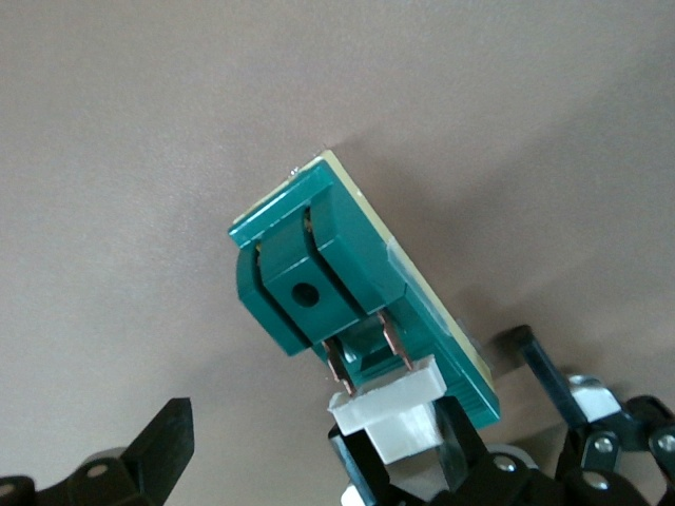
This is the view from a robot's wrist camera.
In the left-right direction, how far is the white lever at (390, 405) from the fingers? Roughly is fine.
right by 28 millimetres

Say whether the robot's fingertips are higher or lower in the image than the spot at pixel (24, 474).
higher

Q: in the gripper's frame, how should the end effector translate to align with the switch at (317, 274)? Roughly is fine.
right by 4 millimetres, up by 59 millimetres

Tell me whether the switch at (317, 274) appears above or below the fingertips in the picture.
above

